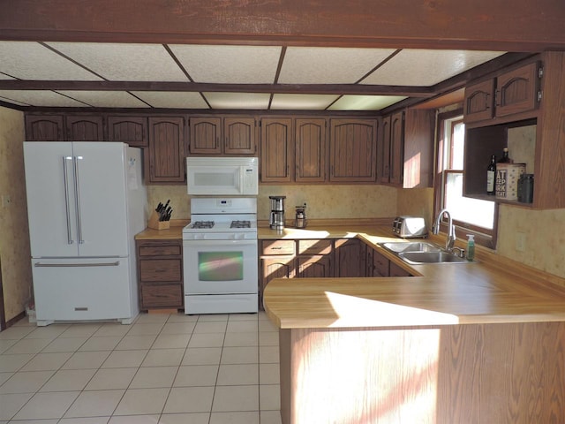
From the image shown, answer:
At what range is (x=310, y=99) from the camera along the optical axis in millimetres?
3598

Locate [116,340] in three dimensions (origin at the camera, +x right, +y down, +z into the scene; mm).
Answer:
(-1461, 1134, 3527)

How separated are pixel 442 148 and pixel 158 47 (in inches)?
103

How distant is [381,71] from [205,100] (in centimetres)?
176

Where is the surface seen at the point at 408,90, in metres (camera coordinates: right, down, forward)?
(0.96, -0.93, 3.05)

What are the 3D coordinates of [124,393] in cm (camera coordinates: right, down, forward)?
(-106, 123, 270)

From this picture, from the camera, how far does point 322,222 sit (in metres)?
4.75

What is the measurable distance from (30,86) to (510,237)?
352cm

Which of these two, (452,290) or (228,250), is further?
(228,250)

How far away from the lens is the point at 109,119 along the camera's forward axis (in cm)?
416

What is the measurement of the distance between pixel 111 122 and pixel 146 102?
60cm

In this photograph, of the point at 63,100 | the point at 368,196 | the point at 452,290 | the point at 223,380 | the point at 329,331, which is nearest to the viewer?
the point at 329,331

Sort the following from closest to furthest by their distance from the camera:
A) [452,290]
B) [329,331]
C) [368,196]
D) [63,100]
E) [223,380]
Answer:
1. [329,331]
2. [452,290]
3. [223,380]
4. [63,100]
5. [368,196]

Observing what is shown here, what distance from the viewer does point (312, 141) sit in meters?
4.34

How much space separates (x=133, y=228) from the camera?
13.1 ft

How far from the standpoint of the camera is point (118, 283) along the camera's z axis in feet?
12.6

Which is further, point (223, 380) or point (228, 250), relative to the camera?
point (228, 250)

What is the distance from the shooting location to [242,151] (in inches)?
169

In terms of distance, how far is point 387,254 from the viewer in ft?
10.6

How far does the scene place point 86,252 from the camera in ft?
12.4

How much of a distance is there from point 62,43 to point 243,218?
278 centimetres

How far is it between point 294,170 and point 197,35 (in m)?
2.85

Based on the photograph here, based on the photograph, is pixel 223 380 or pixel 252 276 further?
pixel 252 276
